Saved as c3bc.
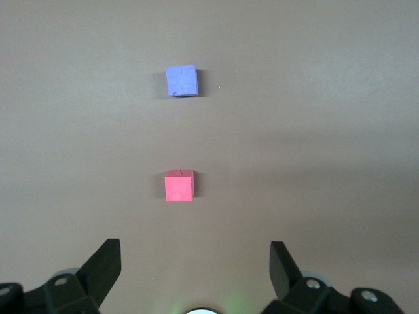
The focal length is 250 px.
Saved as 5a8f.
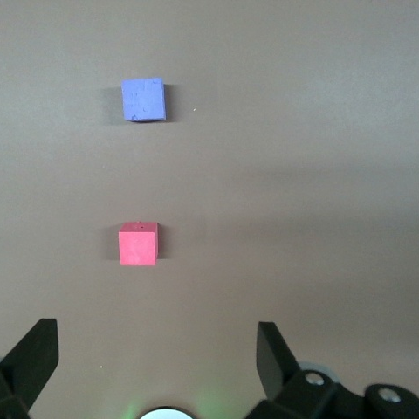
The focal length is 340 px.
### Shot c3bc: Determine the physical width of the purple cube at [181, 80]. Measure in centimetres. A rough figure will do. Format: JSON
{"result_cm": 7}

